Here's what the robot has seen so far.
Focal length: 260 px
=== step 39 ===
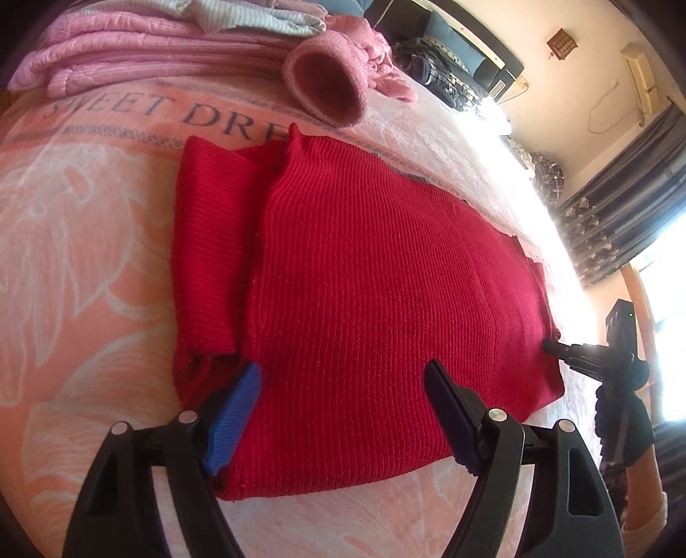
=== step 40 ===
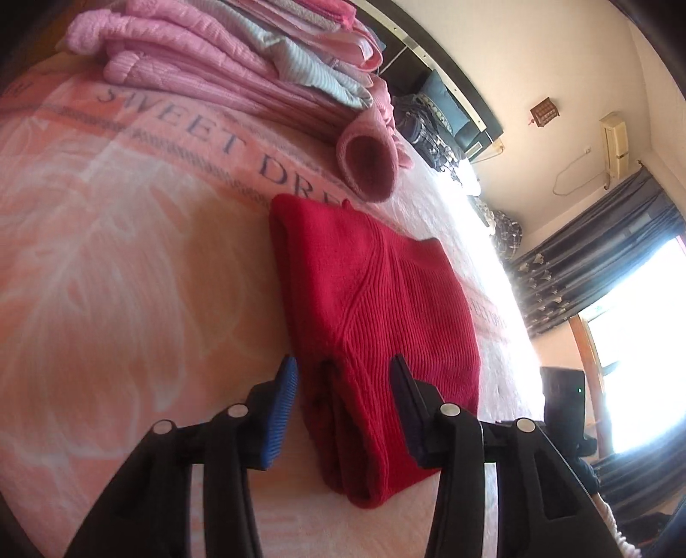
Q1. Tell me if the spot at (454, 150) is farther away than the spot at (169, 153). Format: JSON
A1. {"result": true}

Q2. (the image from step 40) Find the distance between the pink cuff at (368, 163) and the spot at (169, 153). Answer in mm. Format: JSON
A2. {"result_mm": 257}

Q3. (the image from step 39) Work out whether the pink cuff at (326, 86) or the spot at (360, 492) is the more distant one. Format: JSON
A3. {"result": "pink cuff at (326, 86)"}

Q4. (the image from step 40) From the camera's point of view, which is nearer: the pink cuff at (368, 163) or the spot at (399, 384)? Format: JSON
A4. {"result": "spot at (399, 384)"}

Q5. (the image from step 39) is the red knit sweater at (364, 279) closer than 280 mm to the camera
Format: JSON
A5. {"result": true}

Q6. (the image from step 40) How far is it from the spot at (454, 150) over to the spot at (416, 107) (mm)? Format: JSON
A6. {"result_mm": 328}

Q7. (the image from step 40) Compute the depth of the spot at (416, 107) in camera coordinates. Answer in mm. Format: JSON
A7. {"result_mm": 1023}

